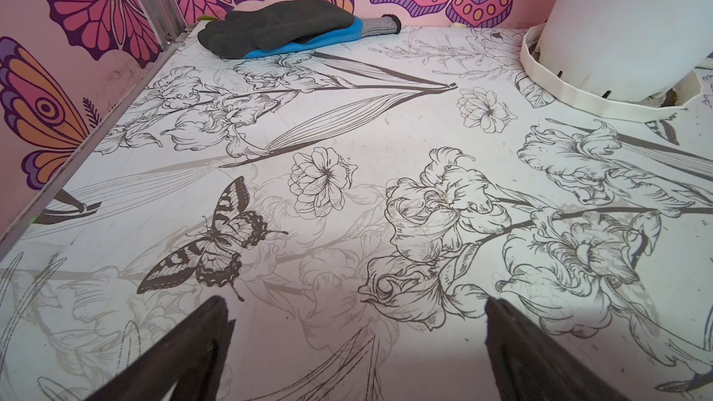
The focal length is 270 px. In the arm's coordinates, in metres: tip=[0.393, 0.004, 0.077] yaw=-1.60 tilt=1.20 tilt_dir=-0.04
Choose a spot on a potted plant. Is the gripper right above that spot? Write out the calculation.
Potted plant: at (633, 31)
Where the gripper would land: (357, 350)
Offset right in the image ≈ 0.236 m
Offset up in the image ≈ 0.201 m
Image right, in the arm's axes = (cos(yaw), sin(yaw)) = (cos(-1.60), sin(-1.60)) = (-0.029, -1.000)
Image up, in the arm's axes = (-sin(yaw), cos(yaw)) = (1.000, -0.029)
Move = offset right * image right + offset up * image up = 0.236 * (-0.029, -1.000) + 0.201 * (1.000, -0.029) = (0.194, -0.242) m
New position = tip + move = (0.393, 0.004) + (0.194, -0.242) = (0.587, -0.238) m
Distance to move = sqrt(0.194^2 + (-0.242)^2) = 0.310 m
Lined up (within 0.02 m)? 0.310 >= 0.02, so no
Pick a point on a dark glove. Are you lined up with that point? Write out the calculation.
Dark glove: at (278, 25)
Where the gripper would land: (357, 350)
Offset right in the image ≈ -0.094 m
Offset up in the image ≈ 0.303 m
Image right, in the arm's axes = (cos(yaw), sin(yaw)) = (cos(-1.60), sin(-1.60)) = (-0.029, -1.000)
Image up, in the arm's axes = (-sin(yaw), cos(yaw)) = (1.000, -0.029)
Move = offset right * image right + offset up * image up = -0.094 * (-0.029, -1.000) + 0.303 * (1.000, -0.029) = (0.306, 0.085) m
New position = tip + move = (0.393, 0.004) + (0.306, 0.085) = (0.699, 0.089) m
Distance to move = sqrt(0.306^2 + 0.085^2) = 0.318 m
Lined up (within 0.02 m)? 0.318 >= 0.02, so no
